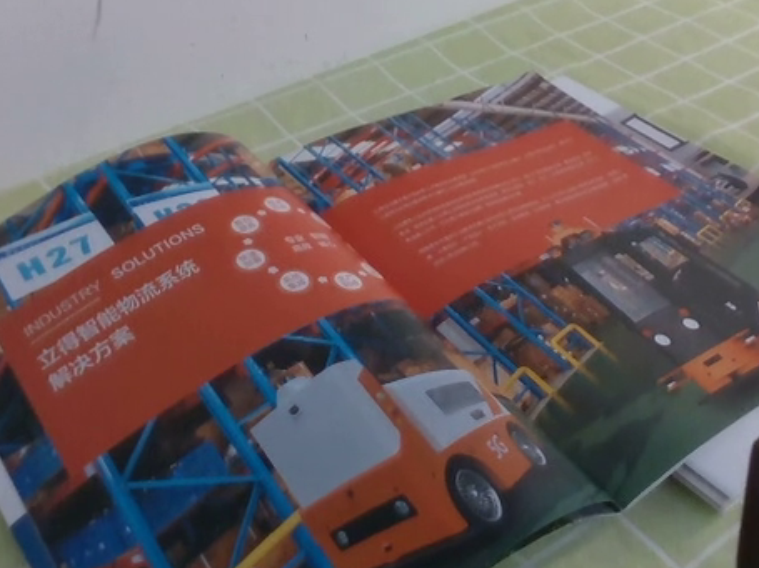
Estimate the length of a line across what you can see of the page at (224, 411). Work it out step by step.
Actual size: about 18.6 cm
Opposite edges: (18, 542), (401, 299)
Size in pixels = sqrt((401 - 18)^2 + (542 - 299)^2) = 454 px
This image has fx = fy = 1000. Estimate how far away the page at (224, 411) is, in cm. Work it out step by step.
Depth = focal length * actual size / size in pixels = 1000 * 18.6 / 454 = 41.0 cm
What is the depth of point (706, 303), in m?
0.517
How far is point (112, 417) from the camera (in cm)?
41.1
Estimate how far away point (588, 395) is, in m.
0.459
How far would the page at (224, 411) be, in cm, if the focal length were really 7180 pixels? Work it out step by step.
Depth = focal length * actual size / size in pixels = 7180 * 18.6 / 454 = 294.2 cm
